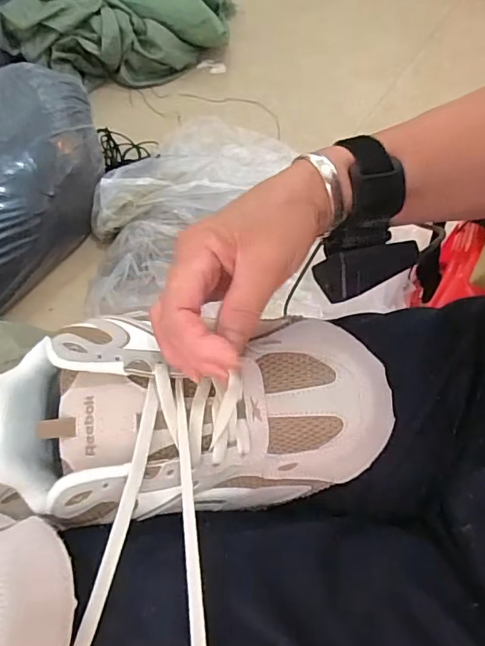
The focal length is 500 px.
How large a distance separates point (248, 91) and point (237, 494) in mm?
1104

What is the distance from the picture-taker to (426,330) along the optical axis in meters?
0.366

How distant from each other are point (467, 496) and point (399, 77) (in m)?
1.297

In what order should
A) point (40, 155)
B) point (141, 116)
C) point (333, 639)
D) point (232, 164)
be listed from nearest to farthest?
point (333, 639)
point (40, 155)
point (232, 164)
point (141, 116)

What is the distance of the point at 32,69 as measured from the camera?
0.852m

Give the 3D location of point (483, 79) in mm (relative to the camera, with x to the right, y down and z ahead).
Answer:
(678, -696, 1363)

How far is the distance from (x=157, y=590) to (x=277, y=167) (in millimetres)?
795

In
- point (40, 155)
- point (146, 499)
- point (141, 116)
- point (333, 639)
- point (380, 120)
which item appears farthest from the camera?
point (380, 120)

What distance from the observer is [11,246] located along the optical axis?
801mm

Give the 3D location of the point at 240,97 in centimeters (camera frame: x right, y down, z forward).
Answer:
(-0.7, -55.6, 118.0)

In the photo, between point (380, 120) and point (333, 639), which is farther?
point (380, 120)

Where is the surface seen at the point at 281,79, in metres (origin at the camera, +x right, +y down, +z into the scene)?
(0.100, -0.628, 1.237)

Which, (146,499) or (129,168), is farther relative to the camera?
(129,168)

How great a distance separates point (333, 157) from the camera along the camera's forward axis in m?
0.296

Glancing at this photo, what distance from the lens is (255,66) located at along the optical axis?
4.058 ft

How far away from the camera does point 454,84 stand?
1.329m

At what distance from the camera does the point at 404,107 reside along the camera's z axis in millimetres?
1244

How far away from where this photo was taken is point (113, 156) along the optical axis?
991 mm

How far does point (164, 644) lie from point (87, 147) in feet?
2.671

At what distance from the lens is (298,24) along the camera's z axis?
4.379ft

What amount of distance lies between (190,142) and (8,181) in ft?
1.226

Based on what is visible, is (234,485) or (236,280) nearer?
(236,280)

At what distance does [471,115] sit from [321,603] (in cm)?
29.5
